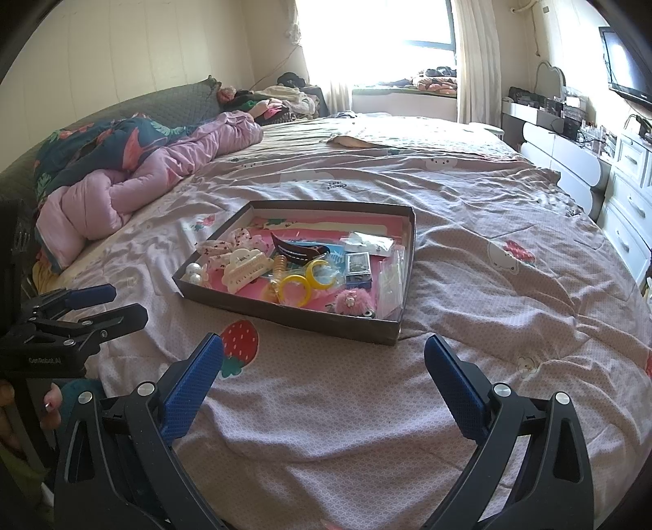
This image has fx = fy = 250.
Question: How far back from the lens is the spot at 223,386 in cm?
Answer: ~21.3 centimetres

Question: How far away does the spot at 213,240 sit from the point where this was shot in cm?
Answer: ~36.6 centimetres

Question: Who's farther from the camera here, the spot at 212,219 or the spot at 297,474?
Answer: The spot at 212,219

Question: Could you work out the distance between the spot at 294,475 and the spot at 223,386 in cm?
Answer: ~11.2 centimetres

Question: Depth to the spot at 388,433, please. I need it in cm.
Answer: ~15.8 centimetres

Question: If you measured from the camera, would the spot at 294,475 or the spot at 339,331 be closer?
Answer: The spot at 294,475

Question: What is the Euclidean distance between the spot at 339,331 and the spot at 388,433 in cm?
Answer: ~11.2 centimetres

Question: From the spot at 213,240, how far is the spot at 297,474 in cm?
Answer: ~33.7 centimetres

